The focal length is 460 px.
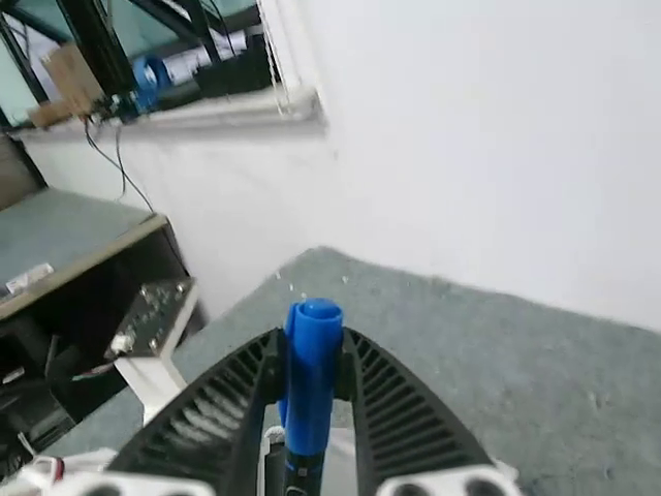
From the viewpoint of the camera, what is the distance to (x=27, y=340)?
1420mm

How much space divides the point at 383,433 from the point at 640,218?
18.69 inches

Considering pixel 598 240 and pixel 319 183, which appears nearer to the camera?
pixel 598 240

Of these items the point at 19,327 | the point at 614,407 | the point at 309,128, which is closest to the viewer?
the point at 614,407

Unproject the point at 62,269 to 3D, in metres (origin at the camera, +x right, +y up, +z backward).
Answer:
(-0.759, -0.057, -1.280)

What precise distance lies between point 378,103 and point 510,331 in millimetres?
335

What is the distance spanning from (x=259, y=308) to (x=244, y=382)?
0.694 metres

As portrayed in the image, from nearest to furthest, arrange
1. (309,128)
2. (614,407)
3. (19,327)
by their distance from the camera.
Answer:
(614,407) → (309,128) → (19,327)

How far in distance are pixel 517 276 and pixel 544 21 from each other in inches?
12.26

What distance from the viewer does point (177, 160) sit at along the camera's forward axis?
1077mm

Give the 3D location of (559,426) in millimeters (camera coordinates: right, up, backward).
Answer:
(218, -176, -464)

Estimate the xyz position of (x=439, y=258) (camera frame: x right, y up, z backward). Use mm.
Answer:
(147, -15, -686)

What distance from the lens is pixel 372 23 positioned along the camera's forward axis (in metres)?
0.530

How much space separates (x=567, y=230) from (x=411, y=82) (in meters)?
0.242

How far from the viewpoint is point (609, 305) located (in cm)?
54.8

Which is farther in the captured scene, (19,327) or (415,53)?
(19,327)

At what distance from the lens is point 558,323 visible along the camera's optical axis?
1.926ft

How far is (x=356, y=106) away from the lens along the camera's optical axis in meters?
0.615

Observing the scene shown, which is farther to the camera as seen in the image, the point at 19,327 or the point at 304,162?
the point at 19,327

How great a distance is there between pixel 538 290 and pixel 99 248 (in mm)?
1172

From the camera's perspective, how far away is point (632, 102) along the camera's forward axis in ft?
1.315

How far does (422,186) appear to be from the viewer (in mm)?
616

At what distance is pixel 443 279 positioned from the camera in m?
0.714
